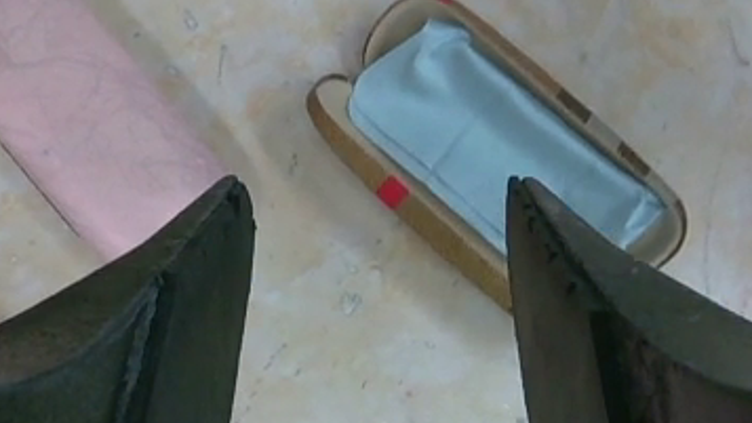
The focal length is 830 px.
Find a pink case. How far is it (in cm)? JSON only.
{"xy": [66, 102], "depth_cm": 32.1}
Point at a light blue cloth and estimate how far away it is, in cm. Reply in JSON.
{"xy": [437, 104], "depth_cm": 35.8}
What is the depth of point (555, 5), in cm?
40.8
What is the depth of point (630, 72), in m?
0.405
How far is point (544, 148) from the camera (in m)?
0.349
